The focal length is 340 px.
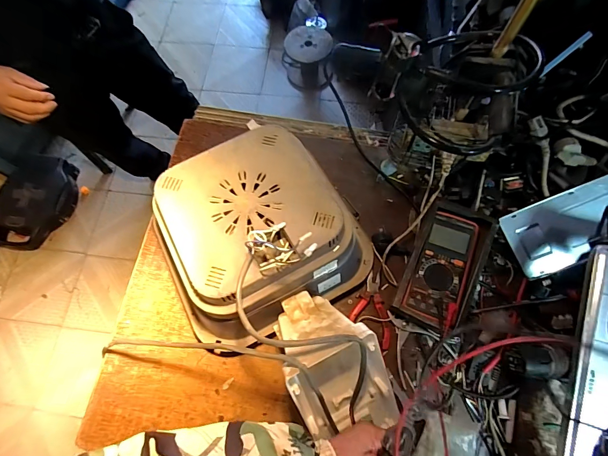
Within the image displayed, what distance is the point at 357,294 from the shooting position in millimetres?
569

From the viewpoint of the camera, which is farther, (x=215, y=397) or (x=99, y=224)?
(x=99, y=224)

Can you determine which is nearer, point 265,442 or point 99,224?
point 265,442

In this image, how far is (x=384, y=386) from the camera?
456 millimetres

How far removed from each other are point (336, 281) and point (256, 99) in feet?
4.302

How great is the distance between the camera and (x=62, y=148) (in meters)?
1.431

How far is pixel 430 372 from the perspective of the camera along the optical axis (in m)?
0.532

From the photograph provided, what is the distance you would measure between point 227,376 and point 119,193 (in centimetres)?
117.0

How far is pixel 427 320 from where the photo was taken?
50.5cm

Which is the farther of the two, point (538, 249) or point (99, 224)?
point (99, 224)

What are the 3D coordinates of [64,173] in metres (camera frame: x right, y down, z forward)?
(-0.942, -0.216, 1.343)

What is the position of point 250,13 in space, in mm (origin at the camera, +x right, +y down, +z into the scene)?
(-286, -1138, 1815)

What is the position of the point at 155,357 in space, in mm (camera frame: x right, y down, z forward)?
(-233, 204, 537)

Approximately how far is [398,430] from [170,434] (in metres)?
0.230

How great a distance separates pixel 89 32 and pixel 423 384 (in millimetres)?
965

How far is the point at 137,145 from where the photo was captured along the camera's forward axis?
1194mm

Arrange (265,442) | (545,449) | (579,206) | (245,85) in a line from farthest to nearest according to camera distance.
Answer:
1. (245,85)
2. (579,206)
3. (545,449)
4. (265,442)

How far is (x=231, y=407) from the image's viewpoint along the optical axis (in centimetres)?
52.3

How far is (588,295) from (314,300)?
36.1 cm

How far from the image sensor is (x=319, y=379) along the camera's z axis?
18.46 inches

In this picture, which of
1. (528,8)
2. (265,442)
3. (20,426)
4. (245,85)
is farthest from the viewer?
(245,85)

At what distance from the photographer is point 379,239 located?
579 millimetres

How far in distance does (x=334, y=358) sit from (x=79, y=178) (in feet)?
4.484
